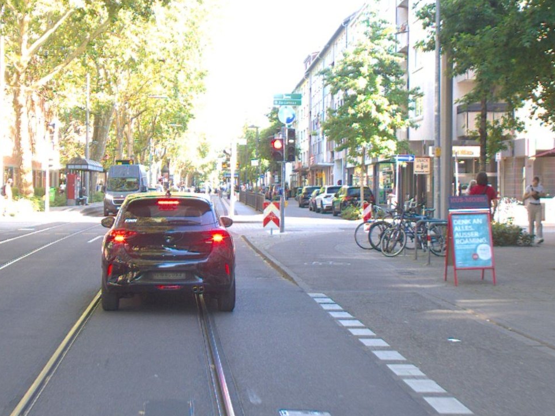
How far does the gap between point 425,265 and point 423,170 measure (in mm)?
32304

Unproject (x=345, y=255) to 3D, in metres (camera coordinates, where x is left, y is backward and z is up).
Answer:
(-1.45, -20.36, -0.98)

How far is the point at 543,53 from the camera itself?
1733cm

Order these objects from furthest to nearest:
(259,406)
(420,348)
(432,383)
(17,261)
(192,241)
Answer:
1. (17,261)
2. (192,241)
3. (420,348)
4. (432,383)
5. (259,406)

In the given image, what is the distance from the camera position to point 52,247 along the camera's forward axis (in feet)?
77.3

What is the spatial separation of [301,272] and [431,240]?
208 inches

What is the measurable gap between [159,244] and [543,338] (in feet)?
14.4

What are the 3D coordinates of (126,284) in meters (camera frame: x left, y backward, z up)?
(1.79, -10.93, -0.86)

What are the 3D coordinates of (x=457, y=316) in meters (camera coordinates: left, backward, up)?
(-2.20, -11.72, -1.27)

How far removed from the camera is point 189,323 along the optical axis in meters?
10.5

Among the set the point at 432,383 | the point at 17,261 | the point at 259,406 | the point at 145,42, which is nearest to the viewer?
the point at 259,406

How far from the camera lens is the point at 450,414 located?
669 cm

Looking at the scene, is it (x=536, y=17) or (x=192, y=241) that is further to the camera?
(x=536, y=17)

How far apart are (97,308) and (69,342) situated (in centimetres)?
290

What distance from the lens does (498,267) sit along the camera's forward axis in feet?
57.6

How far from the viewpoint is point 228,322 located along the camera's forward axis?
35.1ft

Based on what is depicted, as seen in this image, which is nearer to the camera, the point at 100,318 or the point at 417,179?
the point at 100,318

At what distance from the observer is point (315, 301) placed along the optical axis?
507 inches

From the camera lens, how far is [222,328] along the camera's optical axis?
10.4 metres

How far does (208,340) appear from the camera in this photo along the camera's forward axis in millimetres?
9506

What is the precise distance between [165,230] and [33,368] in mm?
3440

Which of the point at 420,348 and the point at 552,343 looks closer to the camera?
the point at 420,348

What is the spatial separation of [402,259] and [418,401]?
1243 cm
